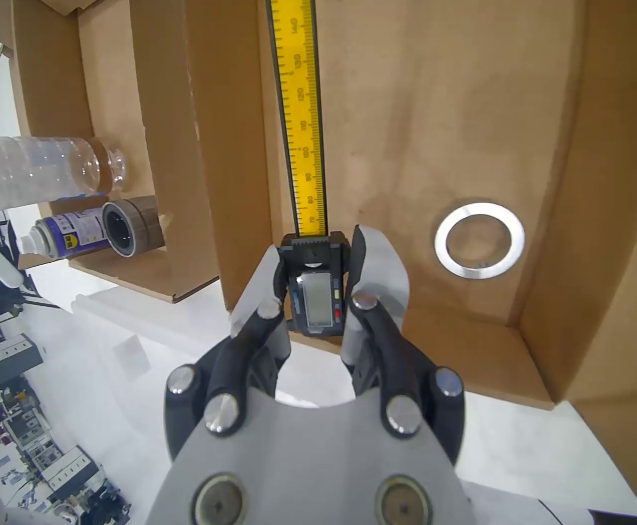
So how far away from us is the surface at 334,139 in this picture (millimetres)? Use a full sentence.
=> From the viewpoint of this photo, the surface at 334,139 is 170 millimetres away.
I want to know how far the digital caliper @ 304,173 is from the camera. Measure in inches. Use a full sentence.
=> In this image, the depth of the digital caliper @ 304,173 is roughly 3.9 inches.
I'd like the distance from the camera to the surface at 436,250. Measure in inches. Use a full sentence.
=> In this image, the depth of the surface at 436,250 is roughly 6.2 inches.
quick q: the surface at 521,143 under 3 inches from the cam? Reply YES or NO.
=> NO
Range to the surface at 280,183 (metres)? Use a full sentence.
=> From where the picture was taken, the surface at 280,183 is about 0.200 metres away.
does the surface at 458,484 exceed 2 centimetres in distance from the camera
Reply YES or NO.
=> YES
